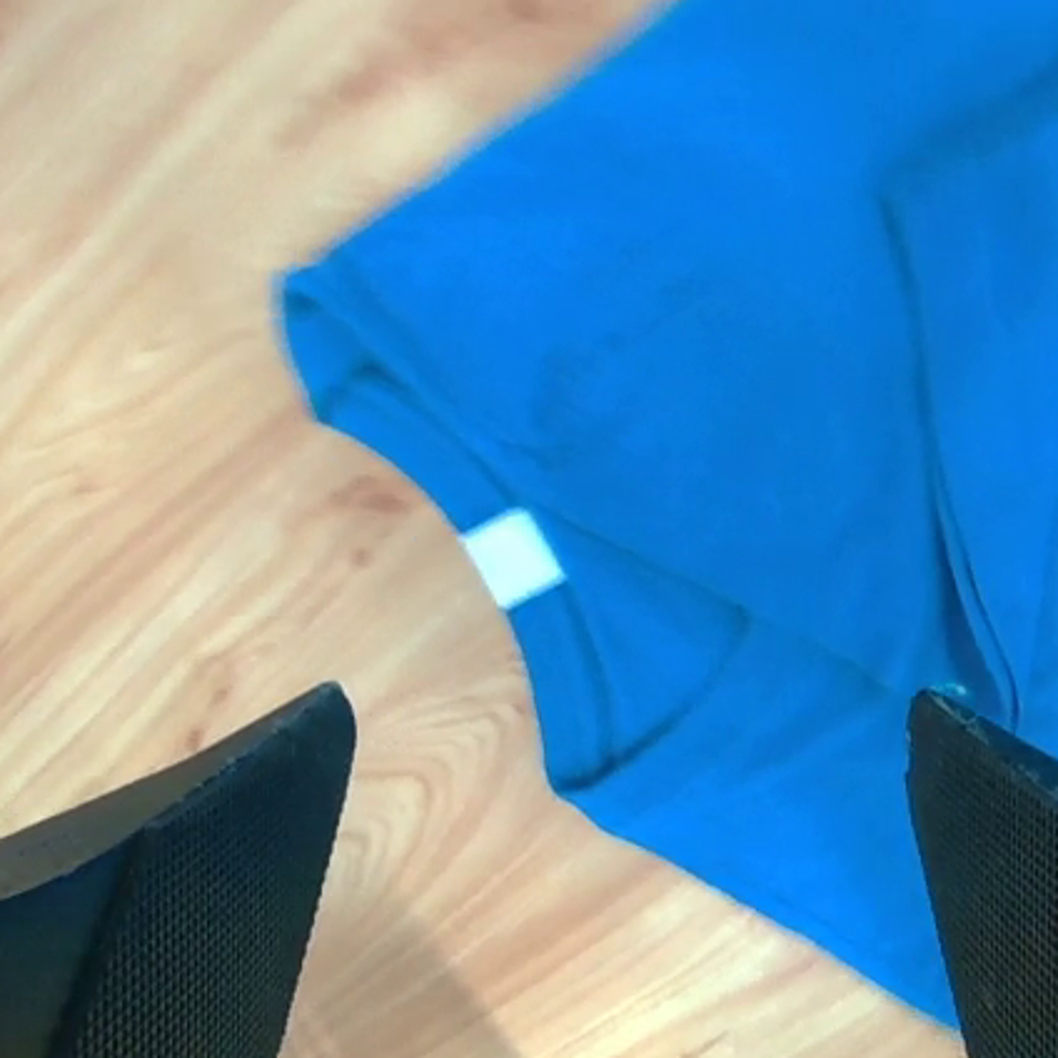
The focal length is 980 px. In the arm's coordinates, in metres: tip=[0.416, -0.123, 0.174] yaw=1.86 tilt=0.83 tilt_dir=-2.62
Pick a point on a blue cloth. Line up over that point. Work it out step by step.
Blue cloth: at (907, 338)
Where the gripper would land: (747, 621)
Error right in the picture ≈ 0.044 m
Error up in the picture ≈ 0.083 m
Picture right, in the arm's axes = (cos(yaw), sin(yaw)) = (cos(1.86), sin(1.86)) = (-0.285, 0.958)
Picture up, in the arm's axes = (-sin(yaw), cos(yaw)) = (-0.958, -0.285)
Move = error right × picture right + error up × picture up = 0.044 × (-0.285, 0.958) + 0.083 × (-0.958, -0.285) = (-0.092, 0.018) m
Target = tip + move = (0.416, -0.123) + (-0.092, 0.018) = (0.324, -0.105) m
Length of the move = √((-0.092)² + 0.018²) = 0.094 m
Lined up already (within 0.02 m)? 0.094 ≥ 0.02, so no
